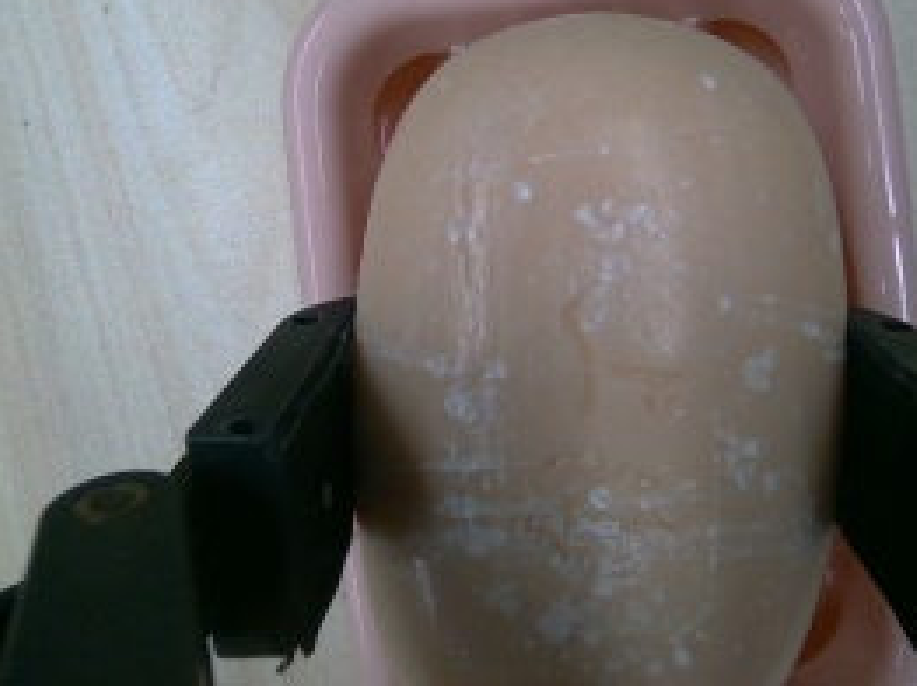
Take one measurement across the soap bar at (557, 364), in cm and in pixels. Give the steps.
Actual size ≈ 5.0 cm
Opposite edges: (358, 364), (841, 364)
Size in pixels = 841 − 358 = 483 px
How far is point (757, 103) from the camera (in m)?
0.077
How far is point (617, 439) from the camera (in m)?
0.068
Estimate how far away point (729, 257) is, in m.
0.072
